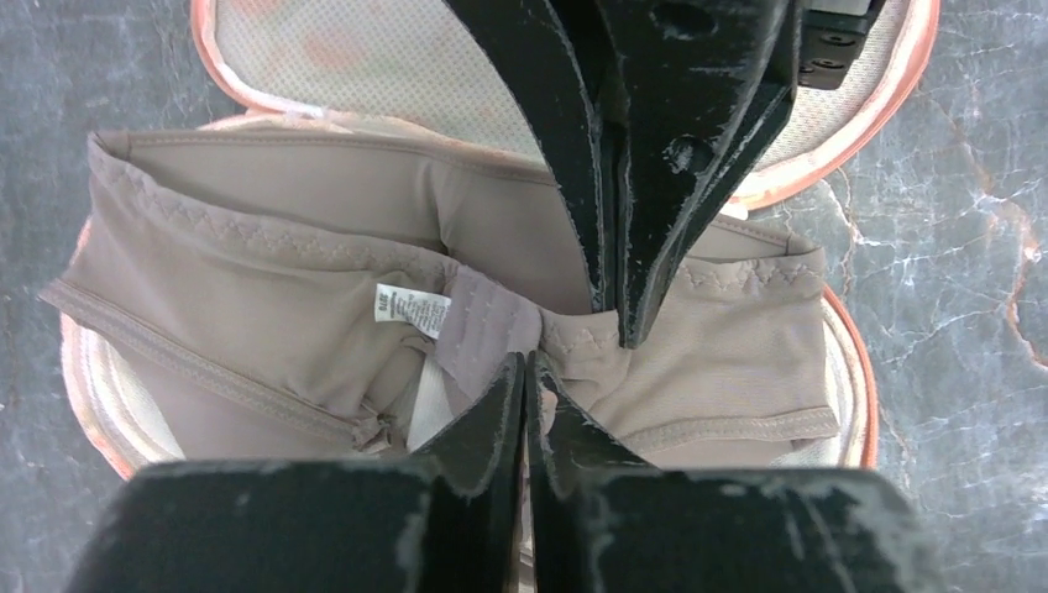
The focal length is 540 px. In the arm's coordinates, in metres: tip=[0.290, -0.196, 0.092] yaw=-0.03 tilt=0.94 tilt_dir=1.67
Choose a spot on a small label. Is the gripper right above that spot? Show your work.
Small label: pixel (417, 308)
Spot straight below the gripper: (558, 350)
Gap right in the image ≈ -0.045 m
Gap up in the image ≈ 0.017 m
Image right, in the arm's axes = (cos(yaw), sin(yaw)) = (cos(-0.03), sin(-0.03)) = (1.000, -0.030)
Image up, in the arm's axes = (-sin(yaw), cos(yaw)) = (0.030, 1.000)
Move = gap right × image right + gap up × image up = -0.045 × (1.000, -0.030) + 0.017 × (0.030, 1.000) = (-0.044, 0.018) m
New position = tip + move = (0.290, -0.196) + (-0.044, 0.018) = (0.246, -0.178) m
Length of the move = √((-0.044)² + 0.018²) = 0.048 m
Lined up (within 0.02 m)? 0.048 ≥ 0.02, so no
